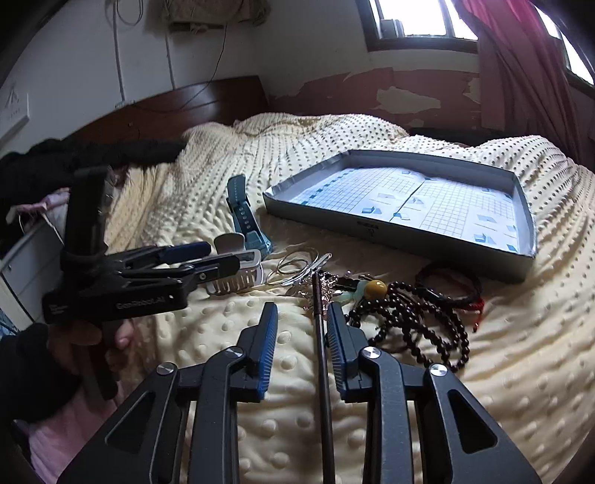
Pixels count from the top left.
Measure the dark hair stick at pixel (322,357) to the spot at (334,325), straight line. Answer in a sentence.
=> I'd say 38 mm.
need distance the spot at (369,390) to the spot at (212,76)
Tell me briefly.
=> 1699 mm
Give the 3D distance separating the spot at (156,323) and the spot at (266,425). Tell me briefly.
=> Approximately 136 mm.
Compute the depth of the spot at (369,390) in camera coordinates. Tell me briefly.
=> Approximately 66 mm.
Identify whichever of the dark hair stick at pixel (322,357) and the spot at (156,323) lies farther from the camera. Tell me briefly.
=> Looks like the spot at (156,323).
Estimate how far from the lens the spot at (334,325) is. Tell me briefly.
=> Roughly 101 mm from the viewpoint.
